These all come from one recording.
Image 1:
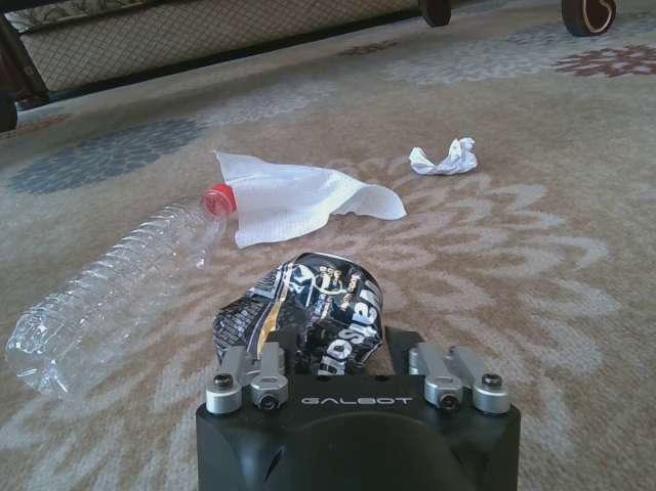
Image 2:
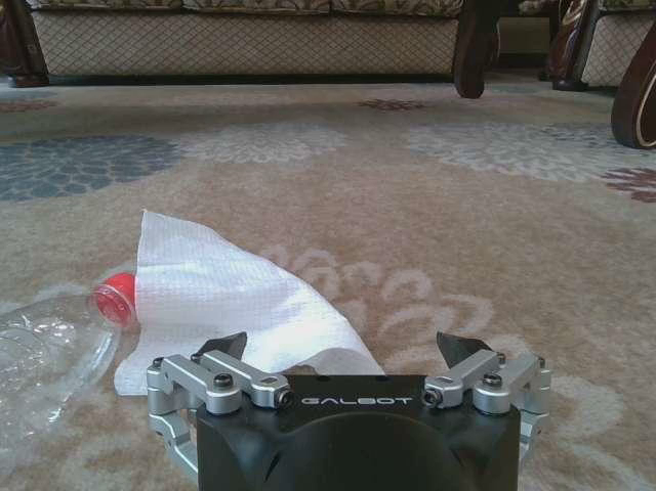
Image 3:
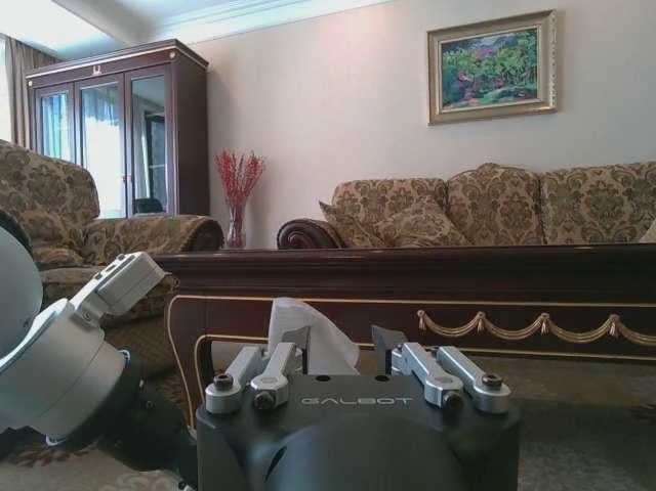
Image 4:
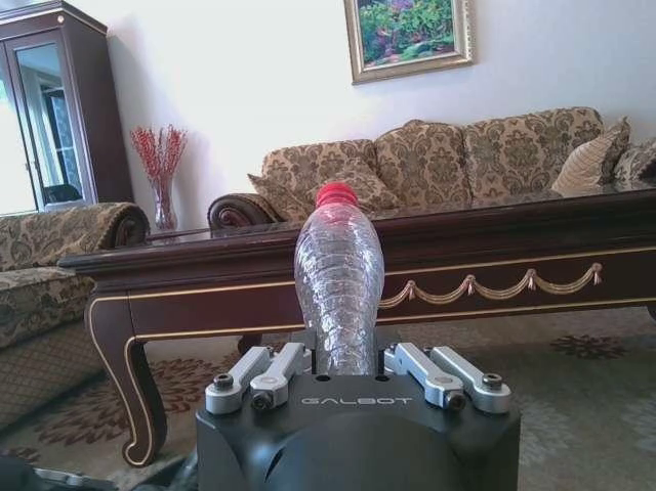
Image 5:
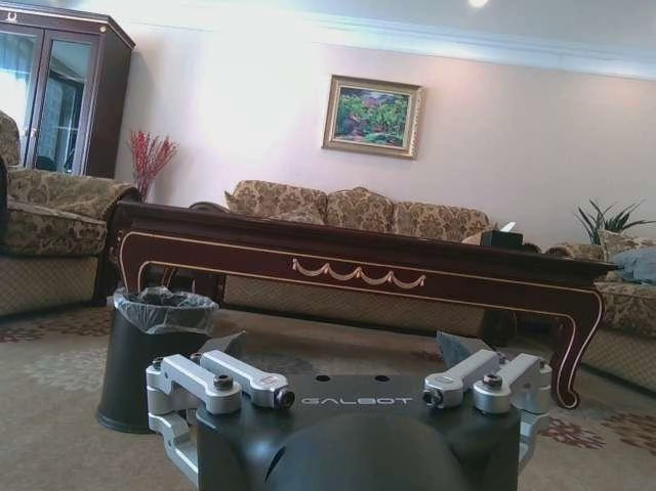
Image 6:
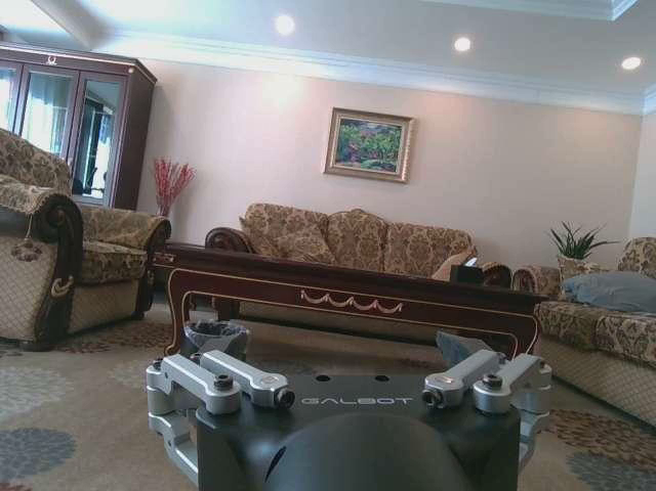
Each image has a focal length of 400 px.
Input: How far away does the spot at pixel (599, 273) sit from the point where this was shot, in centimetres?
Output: 229.6 cm
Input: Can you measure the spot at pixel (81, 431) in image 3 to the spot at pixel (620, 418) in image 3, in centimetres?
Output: 141.3 cm
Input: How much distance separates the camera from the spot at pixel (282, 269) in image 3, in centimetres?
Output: 87.3 cm
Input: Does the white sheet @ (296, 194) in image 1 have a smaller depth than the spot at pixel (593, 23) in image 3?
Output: yes
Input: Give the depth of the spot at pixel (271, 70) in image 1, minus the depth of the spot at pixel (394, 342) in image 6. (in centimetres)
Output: -160.7 cm
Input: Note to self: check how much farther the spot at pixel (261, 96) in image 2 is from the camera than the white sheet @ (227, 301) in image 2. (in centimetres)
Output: 109.0 cm
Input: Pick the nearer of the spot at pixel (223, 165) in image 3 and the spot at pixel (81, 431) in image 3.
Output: the spot at pixel (81, 431) in image 3
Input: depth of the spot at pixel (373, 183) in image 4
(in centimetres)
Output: 235.9 cm
